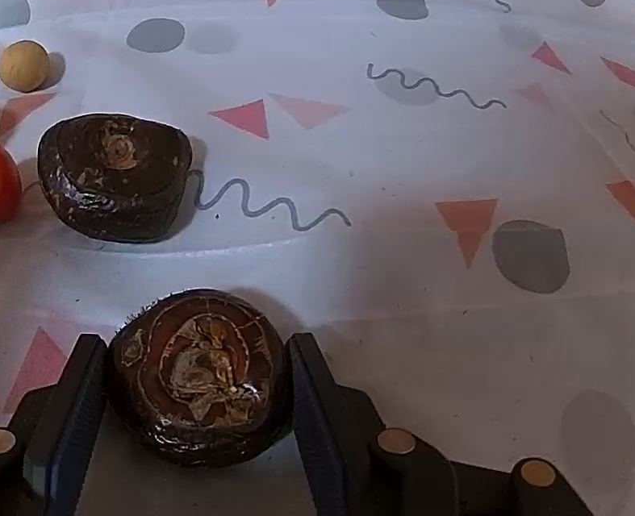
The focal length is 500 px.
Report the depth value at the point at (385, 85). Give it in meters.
~0.213 m.
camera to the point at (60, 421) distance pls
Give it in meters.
~0.077 m.
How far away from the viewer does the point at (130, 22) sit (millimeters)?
~231 mm.
